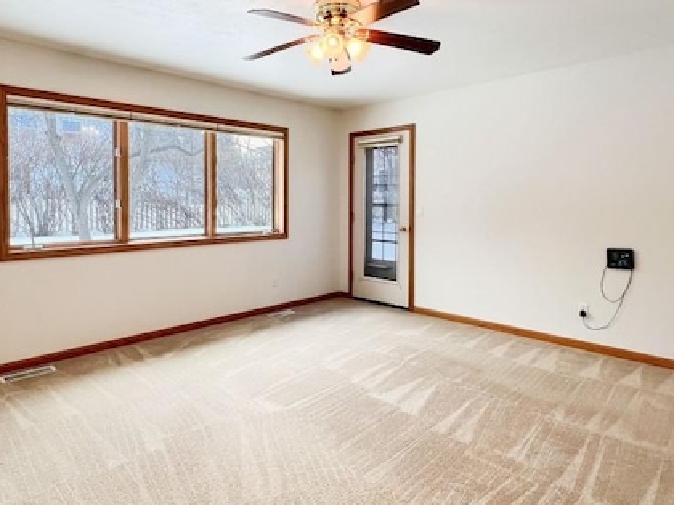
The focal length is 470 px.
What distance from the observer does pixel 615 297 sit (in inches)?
162

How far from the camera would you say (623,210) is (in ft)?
13.4

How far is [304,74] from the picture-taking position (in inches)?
175

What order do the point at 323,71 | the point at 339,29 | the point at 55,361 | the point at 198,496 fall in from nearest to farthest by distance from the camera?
1. the point at 198,496
2. the point at 339,29
3. the point at 55,361
4. the point at 323,71

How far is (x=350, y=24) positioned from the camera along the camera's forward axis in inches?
107

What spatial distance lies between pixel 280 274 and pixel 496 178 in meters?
2.54

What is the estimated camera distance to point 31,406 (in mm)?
2780

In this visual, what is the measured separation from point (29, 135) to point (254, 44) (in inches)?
73.7

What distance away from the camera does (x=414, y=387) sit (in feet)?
10.8

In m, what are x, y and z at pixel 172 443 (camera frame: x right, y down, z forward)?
(-0.88, 1.02, 2.41)

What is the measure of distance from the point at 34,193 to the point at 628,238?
4764 mm

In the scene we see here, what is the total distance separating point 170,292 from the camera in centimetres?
443

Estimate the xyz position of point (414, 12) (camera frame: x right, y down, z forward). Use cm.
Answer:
(47, -149, 304)

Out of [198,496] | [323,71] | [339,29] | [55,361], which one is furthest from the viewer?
[323,71]

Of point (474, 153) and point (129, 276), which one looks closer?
point (129, 276)

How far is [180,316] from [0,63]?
8.26 ft

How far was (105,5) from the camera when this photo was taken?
2.82 meters

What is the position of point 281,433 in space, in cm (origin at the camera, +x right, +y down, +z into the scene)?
(-32, 101, 257)

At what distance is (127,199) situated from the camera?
4080 mm

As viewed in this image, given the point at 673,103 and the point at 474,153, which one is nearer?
the point at 673,103

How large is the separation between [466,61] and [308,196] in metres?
2.41

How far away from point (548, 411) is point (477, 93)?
3198mm

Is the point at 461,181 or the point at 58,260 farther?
the point at 461,181
